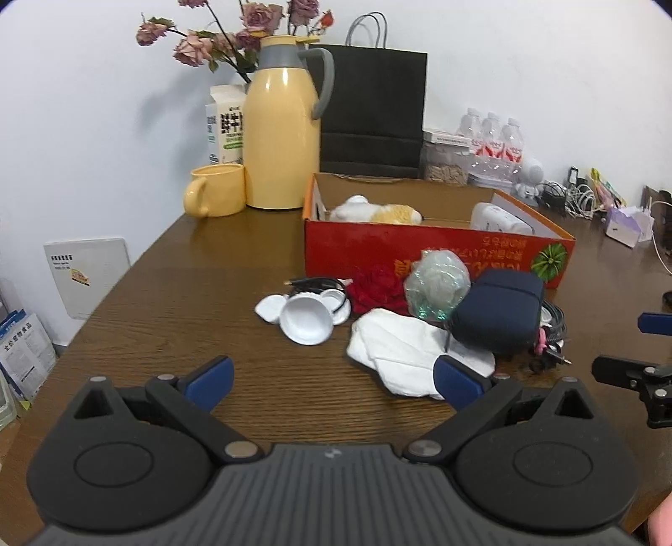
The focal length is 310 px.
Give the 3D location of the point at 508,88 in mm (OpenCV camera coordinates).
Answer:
(474, -522, 637)

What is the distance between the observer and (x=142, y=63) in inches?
22.07

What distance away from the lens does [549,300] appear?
1.026ft

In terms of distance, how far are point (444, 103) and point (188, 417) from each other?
2.740 feet

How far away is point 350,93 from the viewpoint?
0.57 m

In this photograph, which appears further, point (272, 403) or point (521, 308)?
point (521, 308)

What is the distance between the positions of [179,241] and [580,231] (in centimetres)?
84.9

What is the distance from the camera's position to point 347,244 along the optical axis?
0.965 feet

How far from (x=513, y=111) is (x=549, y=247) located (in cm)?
61.3

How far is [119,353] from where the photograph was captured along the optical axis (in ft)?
0.72

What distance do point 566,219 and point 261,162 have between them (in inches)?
30.38

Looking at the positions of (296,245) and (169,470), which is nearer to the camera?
(169,470)

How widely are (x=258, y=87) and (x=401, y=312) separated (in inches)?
16.76

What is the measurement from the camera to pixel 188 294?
0.30 metres

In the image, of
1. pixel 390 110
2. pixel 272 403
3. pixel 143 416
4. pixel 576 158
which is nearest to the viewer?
pixel 143 416

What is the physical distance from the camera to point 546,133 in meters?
0.69

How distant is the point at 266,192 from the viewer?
0.51 metres

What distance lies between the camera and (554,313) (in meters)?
0.27

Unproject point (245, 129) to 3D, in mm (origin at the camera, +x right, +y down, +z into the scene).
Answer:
(-152, -257, 478)

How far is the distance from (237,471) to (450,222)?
0.53 metres

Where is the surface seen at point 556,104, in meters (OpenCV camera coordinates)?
(0.659, -0.521, 0.646)

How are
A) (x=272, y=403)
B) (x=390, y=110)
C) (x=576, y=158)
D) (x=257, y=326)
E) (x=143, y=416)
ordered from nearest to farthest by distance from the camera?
(x=143, y=416) < (x=272, y=403) < (x=257, y=326) < (x=390, y=110) < (x=576, y=158)
